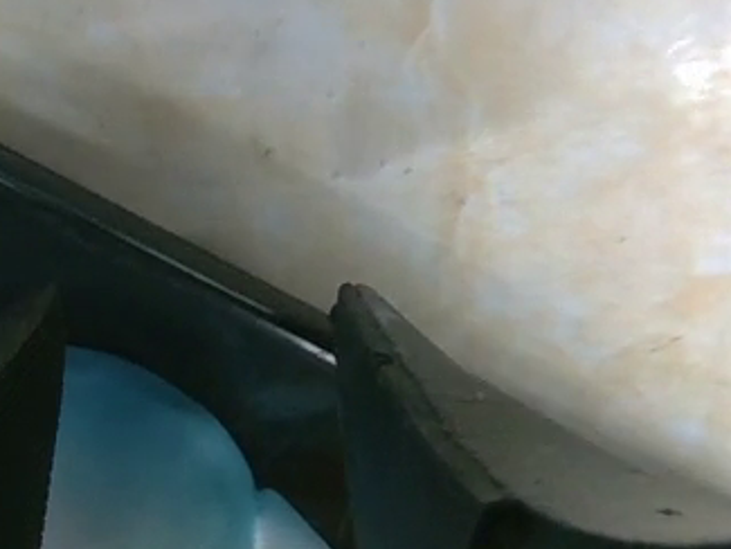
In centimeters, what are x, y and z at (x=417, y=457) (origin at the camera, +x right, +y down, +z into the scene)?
(0.4, 1.7, 9.6)

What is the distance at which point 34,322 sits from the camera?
0.120m

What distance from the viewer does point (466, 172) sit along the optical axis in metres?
0.165

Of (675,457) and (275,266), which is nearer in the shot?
(275,266)

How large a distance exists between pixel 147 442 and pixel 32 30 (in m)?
0.078

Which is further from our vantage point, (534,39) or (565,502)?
(534,39)

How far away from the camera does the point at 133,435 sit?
17.8 centimetres

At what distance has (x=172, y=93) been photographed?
0.522 feet

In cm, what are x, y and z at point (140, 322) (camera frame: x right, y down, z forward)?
(-4.5, 1.0, 19.0)

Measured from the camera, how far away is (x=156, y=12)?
15.0cm

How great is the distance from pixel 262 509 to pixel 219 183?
0.226 ft

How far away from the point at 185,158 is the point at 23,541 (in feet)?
0.249

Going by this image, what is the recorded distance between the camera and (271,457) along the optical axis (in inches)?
8.23

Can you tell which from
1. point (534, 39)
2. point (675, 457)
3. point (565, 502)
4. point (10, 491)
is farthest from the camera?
point (675, 457)

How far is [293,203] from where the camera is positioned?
17.1 cm

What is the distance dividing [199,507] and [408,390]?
0.086 metres

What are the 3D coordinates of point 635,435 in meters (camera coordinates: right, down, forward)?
(0.050, 0.030, 0.200)

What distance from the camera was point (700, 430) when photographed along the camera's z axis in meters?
0.197

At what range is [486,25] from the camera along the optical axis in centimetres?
14.9

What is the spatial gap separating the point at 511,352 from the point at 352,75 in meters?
0.064

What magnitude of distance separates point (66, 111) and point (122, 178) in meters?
0.016

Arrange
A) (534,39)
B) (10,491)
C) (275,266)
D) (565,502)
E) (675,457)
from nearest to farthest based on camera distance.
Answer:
(565,502) → (10,491) → (534,39) → (275,266) → (675,457)
